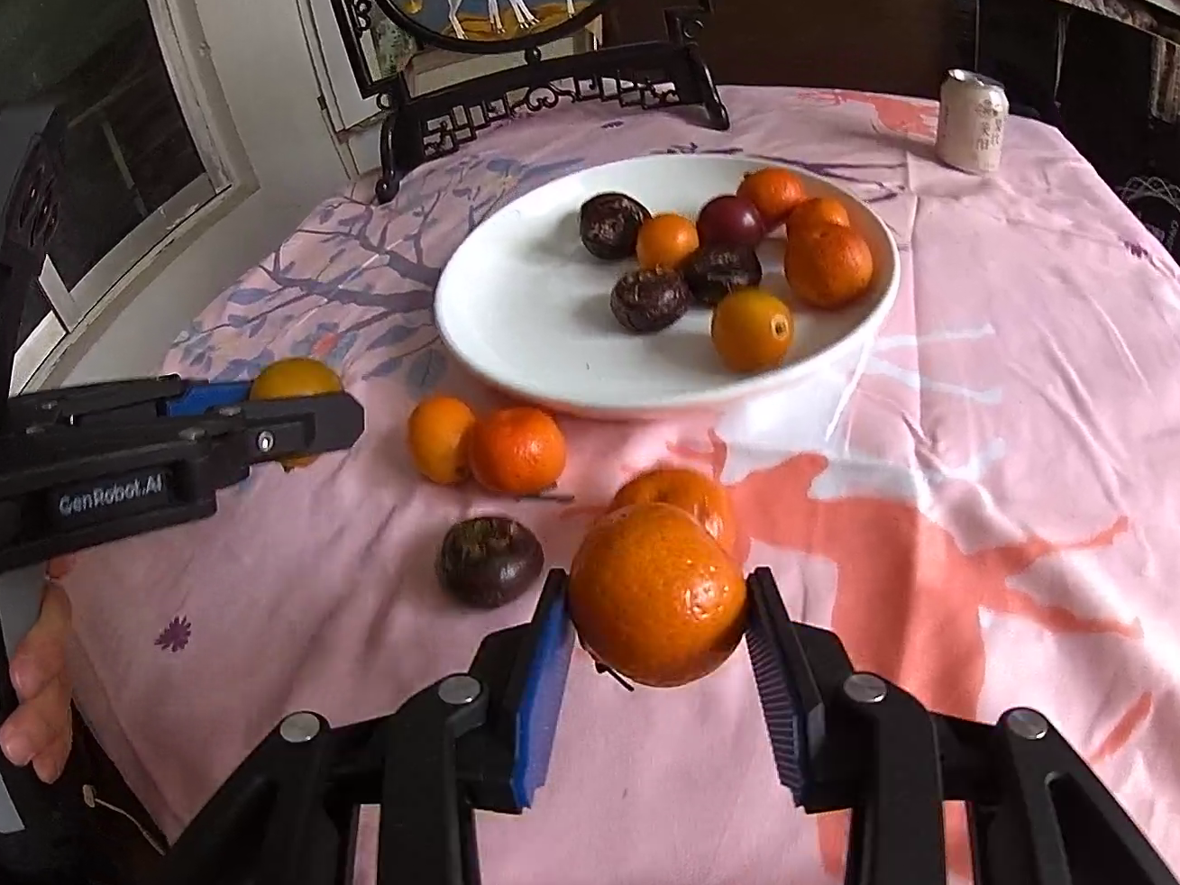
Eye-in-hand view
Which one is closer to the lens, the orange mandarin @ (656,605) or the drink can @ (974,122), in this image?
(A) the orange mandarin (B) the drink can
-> (A)
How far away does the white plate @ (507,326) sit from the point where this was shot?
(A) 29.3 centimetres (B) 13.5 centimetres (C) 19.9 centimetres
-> (A)
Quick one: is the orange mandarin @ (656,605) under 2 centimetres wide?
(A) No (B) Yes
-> (A)
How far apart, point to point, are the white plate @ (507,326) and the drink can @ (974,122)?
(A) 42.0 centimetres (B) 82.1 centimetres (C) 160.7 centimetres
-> (A)
